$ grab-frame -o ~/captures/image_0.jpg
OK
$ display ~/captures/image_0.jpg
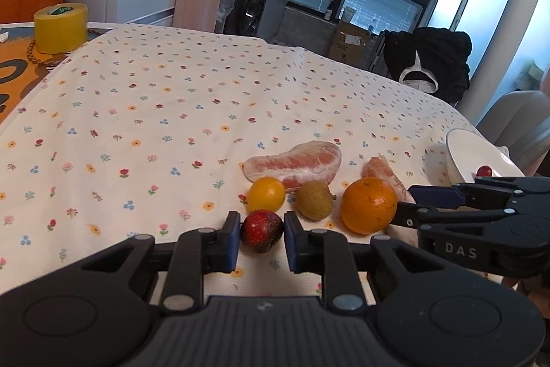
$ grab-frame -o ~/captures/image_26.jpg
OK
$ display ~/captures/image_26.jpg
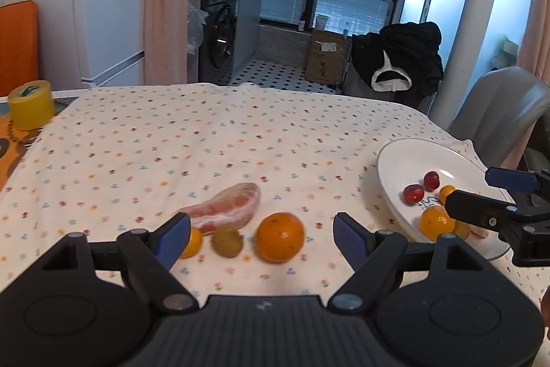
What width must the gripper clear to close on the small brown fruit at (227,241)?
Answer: Roughly 1.1 in.
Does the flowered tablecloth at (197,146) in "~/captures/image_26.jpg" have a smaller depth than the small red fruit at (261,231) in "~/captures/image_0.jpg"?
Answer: Nope.
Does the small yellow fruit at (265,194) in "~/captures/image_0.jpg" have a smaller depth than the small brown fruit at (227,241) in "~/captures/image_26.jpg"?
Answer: Yep.
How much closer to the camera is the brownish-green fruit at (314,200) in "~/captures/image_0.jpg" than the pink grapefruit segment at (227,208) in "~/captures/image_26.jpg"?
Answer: 2.4 in.
